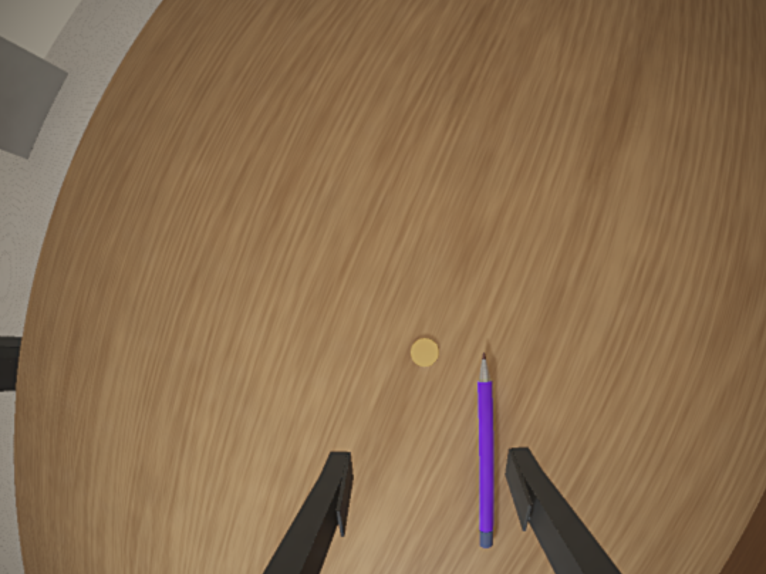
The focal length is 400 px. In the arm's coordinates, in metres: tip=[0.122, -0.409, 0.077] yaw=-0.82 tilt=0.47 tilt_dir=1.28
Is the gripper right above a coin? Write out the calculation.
Coin: pixel (425, 353)
Spot straight below the gripper: (457, 426)
Gap right in the image: about -0.022 m
Gap up in the image: about 0.052 m
Image right, in the arm's axes = (cos(yaw), sin(yaw)) = (cos(-0.82), sin(-0.82)) = (0.682, -0.731)
Image up, in the arm's axes = (-sin(yaw), cos(yaw)) = (0.731, 0.682)
Move = gap right * image right + gap up * image up = -0.022 * (0.682, -0.731) + 0.052 * (0.731, 0.682) = (0.023, 0.052) m
Target = tip + move = (0.122, -0.409) + (0.023, 0.052) = (0.145, -0.357) m
Length of the move = sqrt(0.023^2 + 0.052^2) = 0.057 m
Lined up (within 0.02 m)? 0.057 >= 0.02, so no
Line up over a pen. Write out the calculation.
Pen: pixel (485, 456)
Spot straight below the gripper: (457, 426)
Gap right in the image: about 0.021 m
Gap up in the image: about -0.020 m
Image right, in the arm's axes = (cos(yaw), sin(yaw)) = (cos(-0.82), sin(-0.82)) = (0.682, -0.731)
Image up, in the arm's axes = (-sin(yaw), cos(yaw)) = (0.731, 0.682)
Move = gap right * image right + gap up * image up = 0.021 * (0.682, -0.731) + (-0.020) * (0.731, 0.682) = (0.000, -0.029) m
Target = tip + move = (0.122, -0.409) + (0.000, -0.029) = (0.122, -0.438) m
Length of the move = sqrt(0.000^2 + (-0.029)^2) = 0.029 m
Lined up before the move (within 0.02 m)? 0.029 >= 0.02, so no
